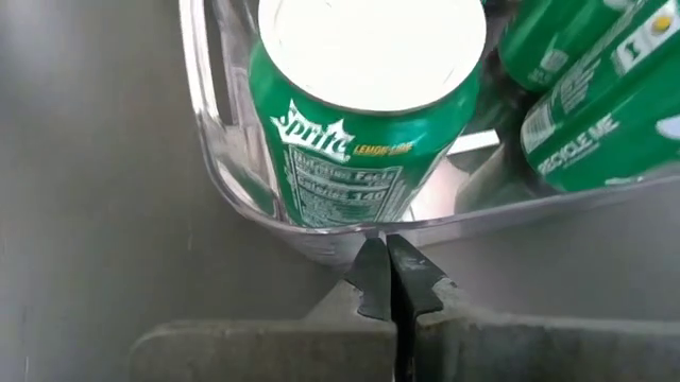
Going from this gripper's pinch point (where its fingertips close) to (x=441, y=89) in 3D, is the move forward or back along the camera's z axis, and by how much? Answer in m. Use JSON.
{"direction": "back", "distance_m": 0.037}

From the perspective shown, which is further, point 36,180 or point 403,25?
point 36,180

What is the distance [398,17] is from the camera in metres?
0.075

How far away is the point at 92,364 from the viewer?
0.167m

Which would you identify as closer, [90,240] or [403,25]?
[403,25]

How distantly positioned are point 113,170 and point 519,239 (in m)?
0.245

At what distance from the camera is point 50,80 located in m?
0.227

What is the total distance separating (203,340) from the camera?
3.4cm

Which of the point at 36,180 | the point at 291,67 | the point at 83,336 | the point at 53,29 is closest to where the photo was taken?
the point at 291,67

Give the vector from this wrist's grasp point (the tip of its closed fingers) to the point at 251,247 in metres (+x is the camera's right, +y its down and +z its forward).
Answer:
(-0.062, 0.013, 0.083)

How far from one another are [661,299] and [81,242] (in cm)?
32.6

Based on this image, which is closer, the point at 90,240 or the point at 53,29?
the point at 90,240

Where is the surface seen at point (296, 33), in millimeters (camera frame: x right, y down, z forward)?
(-10, -34, 73)

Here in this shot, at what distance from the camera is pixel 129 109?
221 mm

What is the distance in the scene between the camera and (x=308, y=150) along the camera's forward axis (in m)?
0.086

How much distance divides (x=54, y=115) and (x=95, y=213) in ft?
0.255

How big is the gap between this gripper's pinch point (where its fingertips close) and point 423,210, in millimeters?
99

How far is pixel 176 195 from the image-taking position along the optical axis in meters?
0.201

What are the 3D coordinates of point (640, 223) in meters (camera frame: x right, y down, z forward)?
(0.182, 0.019, 0.208)

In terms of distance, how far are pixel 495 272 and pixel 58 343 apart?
0.232 metres

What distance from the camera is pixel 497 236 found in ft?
0.659

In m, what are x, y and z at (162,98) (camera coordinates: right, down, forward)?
(-0.119, -0.062, 0.225)

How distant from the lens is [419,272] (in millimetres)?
78

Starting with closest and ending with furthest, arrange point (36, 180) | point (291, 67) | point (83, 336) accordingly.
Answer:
1. point (291, 67)
2. point (83, 336)
3. point (36, 180)

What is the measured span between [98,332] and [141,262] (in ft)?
0.127

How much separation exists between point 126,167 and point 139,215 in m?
0.034

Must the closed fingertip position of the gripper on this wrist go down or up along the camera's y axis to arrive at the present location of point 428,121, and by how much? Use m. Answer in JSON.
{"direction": "up", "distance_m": 0.034}
